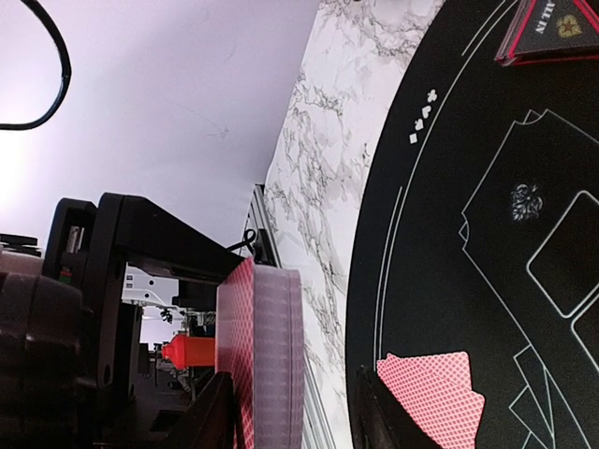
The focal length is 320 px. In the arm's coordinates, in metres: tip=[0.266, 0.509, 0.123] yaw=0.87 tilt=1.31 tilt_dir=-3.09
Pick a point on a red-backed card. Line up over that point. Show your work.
Red-backed card: pixel (440, 404)
Spot straight below the gripper: (495, 348)
Gap right in the picture ≈ -0.041 m
Gap up in the picture ≈ -0.034 m
Picture right, in the arm's axes = (cos(yaw), sin(yaw)) = (cos(0.87), sin(0.87)) = (0.645, 0.764)
Picture up, in the arm's axes = (-sin(yaw), cos(yaw)) = (-0.764, 0.645)
Move = gap right × picture right + gap up × picture up = -0.041 × (0.645, 0.764) + (-0.034) × (-0.764, 0.645) = (0.000, -0.053) m
Target = tip + move = (0.266, 0.509) + (0.000, -0.053) = (0.266, 0.456) m
Length of the move = √(0.000² + (-0.053)²) = 0.053 m
Lined up before the move (within 0.02 m)? 0.053 ≥ 0.02, so no
